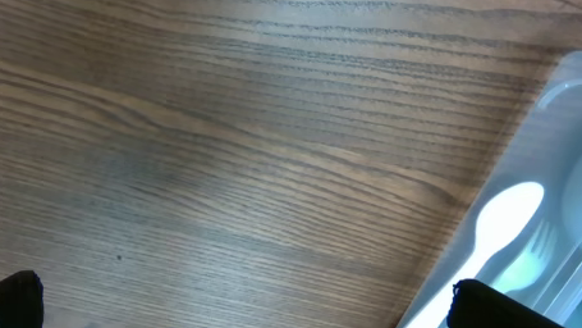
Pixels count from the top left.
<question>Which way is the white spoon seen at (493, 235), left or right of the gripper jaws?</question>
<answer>right</answer>
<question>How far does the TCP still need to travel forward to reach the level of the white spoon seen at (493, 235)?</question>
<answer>roughly 15.8 cm</answer>
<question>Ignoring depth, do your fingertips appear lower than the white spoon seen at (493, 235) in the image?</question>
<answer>yes</answer>
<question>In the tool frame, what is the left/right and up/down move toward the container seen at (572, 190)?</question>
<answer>21.5 cm right, then 7.4 cm down</answer>
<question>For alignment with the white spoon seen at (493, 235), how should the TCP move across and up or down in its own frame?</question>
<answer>16.8 cm right, then 10.7 cm down</answer>
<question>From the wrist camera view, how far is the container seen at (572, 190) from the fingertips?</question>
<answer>roughly 28.0 cm</answer>
